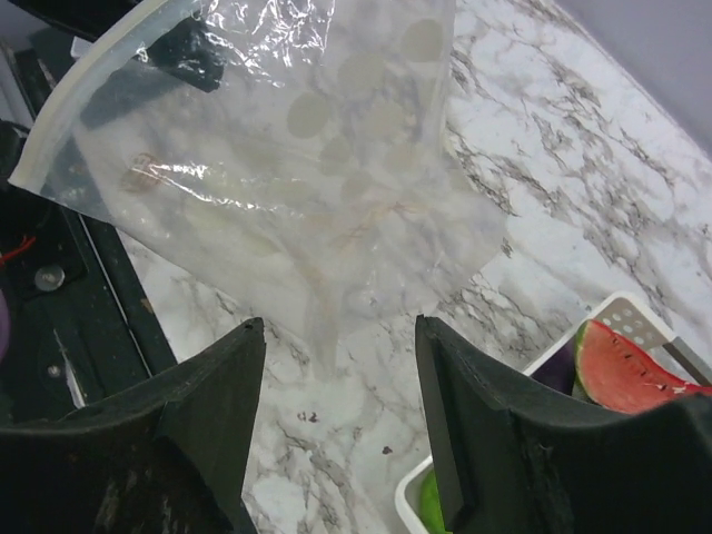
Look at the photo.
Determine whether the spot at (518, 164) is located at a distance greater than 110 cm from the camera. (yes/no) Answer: No.
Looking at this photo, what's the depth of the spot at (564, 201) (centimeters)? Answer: The depth is 54.0 cm.
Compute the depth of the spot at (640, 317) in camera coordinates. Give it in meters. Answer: Maybe 0.408 m.
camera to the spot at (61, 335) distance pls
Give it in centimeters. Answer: It's roughly 44.9 cm from the lens.
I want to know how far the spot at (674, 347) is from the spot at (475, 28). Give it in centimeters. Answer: The distance is about 50.7 cm.
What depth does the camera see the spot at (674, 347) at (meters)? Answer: The depth is 0.395 m.
